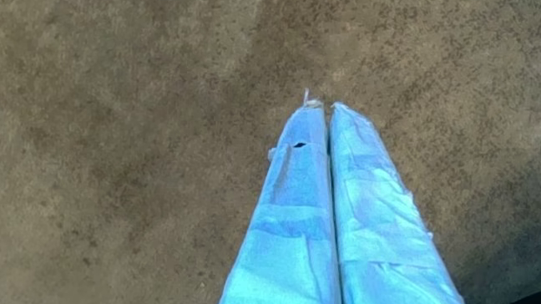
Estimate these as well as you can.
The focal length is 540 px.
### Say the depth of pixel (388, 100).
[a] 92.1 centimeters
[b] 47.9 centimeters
b

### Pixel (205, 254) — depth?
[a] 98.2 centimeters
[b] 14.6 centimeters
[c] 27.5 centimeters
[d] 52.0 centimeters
d

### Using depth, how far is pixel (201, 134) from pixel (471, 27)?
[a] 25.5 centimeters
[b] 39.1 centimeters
a

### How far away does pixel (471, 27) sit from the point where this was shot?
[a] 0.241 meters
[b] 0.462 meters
b

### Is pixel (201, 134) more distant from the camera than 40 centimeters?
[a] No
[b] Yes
b

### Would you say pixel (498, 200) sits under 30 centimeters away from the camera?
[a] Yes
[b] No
b

